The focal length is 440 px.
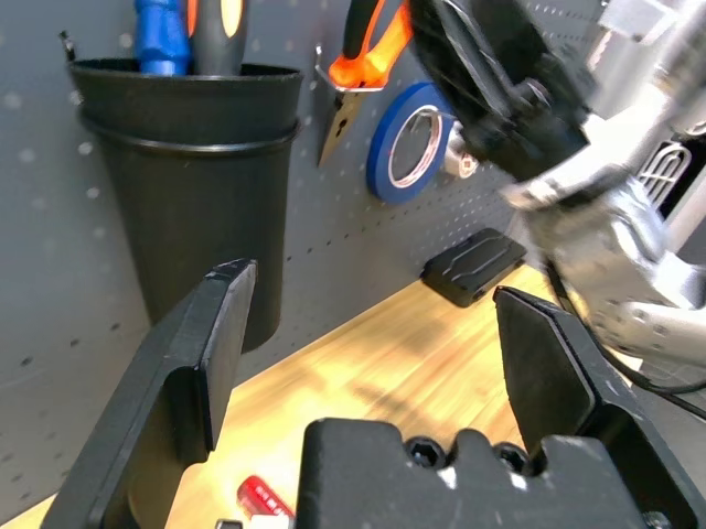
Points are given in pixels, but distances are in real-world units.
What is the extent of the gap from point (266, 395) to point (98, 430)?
0.38 m

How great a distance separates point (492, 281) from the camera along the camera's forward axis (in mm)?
629

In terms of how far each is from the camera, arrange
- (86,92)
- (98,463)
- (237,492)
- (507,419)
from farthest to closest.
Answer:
(507,419) > (237,492) > (86,92) > (98,463)

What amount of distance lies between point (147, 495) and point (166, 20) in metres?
0.18

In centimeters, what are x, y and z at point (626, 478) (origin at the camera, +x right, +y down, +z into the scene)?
(4.7, 3.6, 7.2)

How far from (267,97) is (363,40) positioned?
0.419 ft

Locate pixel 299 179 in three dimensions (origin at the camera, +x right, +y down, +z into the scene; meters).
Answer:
(-0.038, -0.069, 0.334)

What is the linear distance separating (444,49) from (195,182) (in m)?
0.14

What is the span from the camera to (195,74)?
0.18 metres

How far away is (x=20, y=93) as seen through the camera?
0.598 feet

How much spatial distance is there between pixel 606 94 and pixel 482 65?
73.4cm

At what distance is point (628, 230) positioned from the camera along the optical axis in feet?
0.82

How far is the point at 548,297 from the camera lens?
68.2 cm

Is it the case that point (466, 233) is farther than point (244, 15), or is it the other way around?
point (466, 233)

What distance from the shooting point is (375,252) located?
483mm

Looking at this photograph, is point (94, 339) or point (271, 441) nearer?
point (94, 339)

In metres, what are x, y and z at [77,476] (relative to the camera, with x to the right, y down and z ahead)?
(-0.037, 0.029, 0.059)

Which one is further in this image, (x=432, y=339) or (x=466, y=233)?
(x=466, y=233)

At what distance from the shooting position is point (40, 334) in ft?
0.79

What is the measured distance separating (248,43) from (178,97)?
0.14 meters

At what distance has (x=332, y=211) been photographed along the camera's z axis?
1.262ft

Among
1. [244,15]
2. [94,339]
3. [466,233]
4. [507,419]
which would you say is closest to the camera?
[244,15]

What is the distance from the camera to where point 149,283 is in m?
0.18
